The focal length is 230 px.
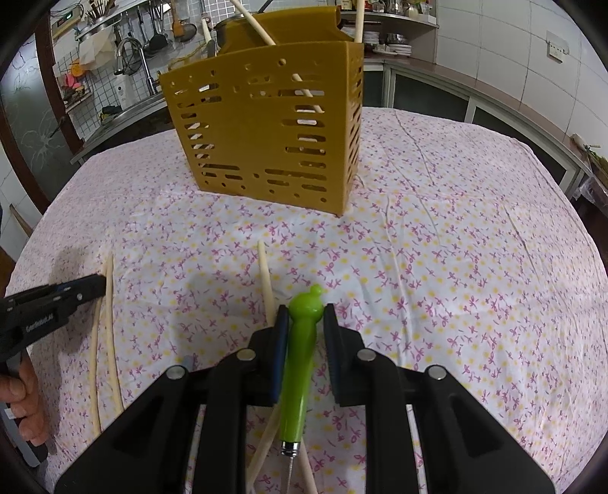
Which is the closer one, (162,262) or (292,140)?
(292,140)

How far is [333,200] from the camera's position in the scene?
17.7 centimetres

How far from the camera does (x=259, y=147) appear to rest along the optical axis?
15.9cm

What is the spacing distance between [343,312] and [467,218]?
0.473 feet

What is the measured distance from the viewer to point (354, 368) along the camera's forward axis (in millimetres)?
76

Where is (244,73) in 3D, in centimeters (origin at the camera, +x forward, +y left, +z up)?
(11.3, 3.8, 11.2)

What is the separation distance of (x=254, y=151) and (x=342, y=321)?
13.6 centimetres

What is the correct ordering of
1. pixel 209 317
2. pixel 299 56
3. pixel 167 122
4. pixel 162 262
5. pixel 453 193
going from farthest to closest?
pixel 167 122 → pixel 453 193 → pixel 162 262 → pixel 209 317 → pixel 299 56

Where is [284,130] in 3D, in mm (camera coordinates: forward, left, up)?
(142, 14, 80)

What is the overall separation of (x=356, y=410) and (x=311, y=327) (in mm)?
54

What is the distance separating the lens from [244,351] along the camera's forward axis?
0.262 ft

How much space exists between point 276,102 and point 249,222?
0.317 feet

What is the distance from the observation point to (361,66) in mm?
127

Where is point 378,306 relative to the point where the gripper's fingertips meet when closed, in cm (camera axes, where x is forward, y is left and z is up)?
(0.6, -4.4, 0.2)

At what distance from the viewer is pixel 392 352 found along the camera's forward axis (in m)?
0.118

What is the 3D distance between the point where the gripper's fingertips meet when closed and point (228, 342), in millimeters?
50

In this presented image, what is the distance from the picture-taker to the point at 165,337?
12.9 centimetres

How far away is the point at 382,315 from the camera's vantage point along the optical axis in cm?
13.1

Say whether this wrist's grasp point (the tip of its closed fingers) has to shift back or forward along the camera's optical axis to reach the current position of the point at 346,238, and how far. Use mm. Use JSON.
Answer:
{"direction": "forward", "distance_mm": 39}

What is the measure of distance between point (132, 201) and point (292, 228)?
20.9 cm

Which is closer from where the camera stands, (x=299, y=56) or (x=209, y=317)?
(x=299, y=56)

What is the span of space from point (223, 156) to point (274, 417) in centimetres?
19.1

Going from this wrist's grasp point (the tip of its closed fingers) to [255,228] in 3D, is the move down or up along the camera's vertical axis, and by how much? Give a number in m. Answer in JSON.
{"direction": "up", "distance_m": 0.054}

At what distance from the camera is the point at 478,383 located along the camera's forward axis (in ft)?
0.311

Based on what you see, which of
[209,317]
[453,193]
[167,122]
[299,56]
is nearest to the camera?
[299,56]

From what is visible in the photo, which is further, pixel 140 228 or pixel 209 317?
pixel 140 228

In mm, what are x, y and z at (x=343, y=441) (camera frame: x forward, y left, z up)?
(91, -21, -100)
